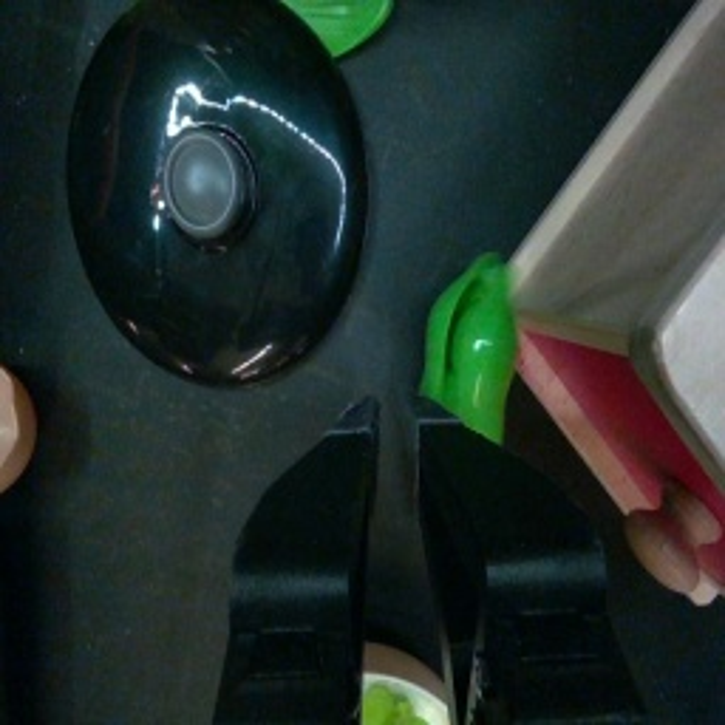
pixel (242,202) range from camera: 15.5 centimetres
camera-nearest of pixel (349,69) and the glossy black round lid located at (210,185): the glossy black round lid located at (210,185)
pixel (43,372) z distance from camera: 18.4 centimetres
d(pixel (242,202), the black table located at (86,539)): 13.2 centimetres
